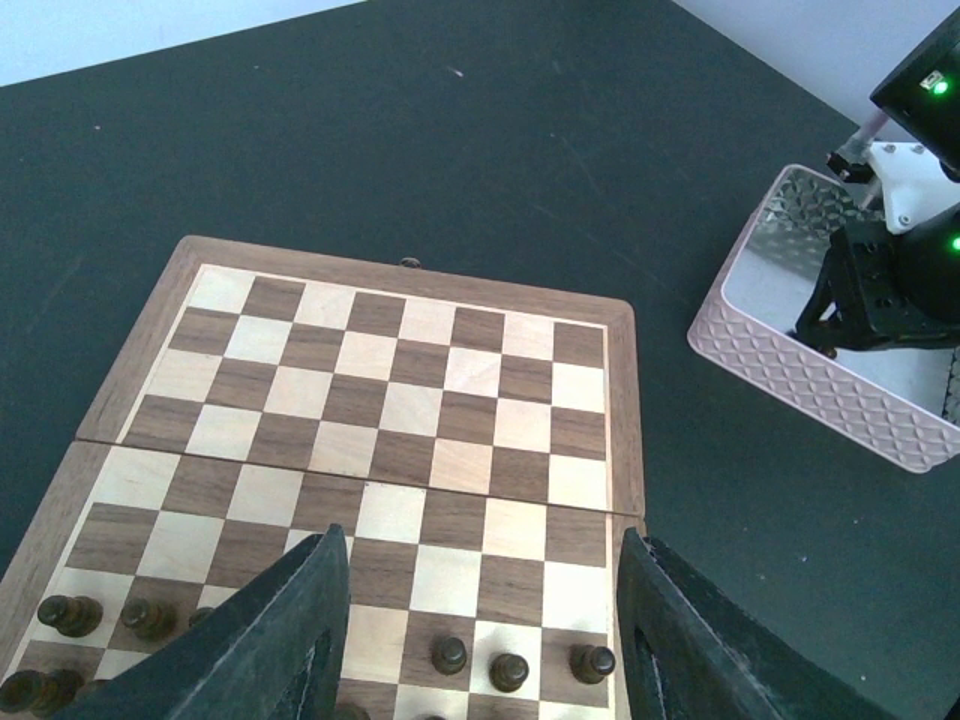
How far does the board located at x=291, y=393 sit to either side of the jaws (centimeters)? left: 10.6
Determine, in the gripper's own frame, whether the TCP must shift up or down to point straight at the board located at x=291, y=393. down
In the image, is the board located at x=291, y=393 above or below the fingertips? above
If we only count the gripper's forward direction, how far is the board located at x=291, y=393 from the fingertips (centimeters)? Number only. 20.3
